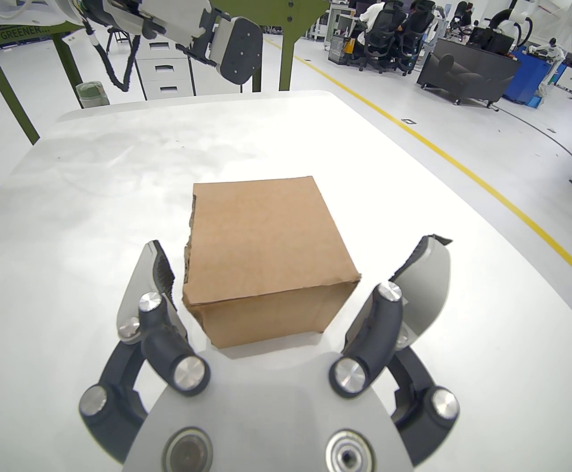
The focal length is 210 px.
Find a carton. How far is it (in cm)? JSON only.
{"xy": [262, 237], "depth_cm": 10.9}
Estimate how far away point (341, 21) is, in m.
3.580
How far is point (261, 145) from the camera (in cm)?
33.3
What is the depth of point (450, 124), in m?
2.110
